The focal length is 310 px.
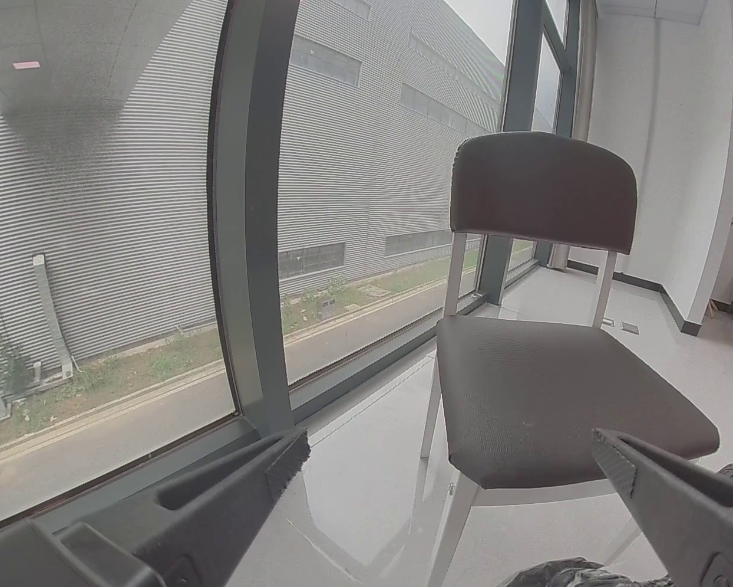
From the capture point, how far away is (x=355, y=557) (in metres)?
0.505

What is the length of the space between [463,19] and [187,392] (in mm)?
1605

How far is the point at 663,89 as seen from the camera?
1.663 meters

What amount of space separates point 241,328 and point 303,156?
422mm

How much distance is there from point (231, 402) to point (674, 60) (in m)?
4.171

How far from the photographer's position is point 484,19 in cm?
105.6

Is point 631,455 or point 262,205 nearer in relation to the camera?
point 631,455

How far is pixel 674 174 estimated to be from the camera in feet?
5.944

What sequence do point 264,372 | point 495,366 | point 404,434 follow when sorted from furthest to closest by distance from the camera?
point 404,434 > point 264,372 > point 495,366

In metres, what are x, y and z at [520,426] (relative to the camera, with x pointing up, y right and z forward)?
(-0.145, 0.157, 0.281)

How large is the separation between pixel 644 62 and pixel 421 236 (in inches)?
126.08

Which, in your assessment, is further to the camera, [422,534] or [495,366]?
[422,534]

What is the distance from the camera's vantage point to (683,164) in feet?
5.641

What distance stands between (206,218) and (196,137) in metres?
0.163

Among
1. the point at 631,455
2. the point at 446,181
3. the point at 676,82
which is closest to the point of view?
the point at 631,455

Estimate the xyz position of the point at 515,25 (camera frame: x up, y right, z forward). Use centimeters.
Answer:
(153.5, 74.9, 122.1)

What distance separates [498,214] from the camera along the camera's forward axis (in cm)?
49.3

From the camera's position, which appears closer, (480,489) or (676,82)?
(480,489)

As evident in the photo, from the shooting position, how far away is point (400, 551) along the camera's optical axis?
0.514 meters

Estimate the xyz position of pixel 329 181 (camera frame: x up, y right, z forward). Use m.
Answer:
(0.297, -0.107, 0.808)

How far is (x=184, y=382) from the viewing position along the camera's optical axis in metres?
0.678

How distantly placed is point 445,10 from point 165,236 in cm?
120.7

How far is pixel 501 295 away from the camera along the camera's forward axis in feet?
5.703
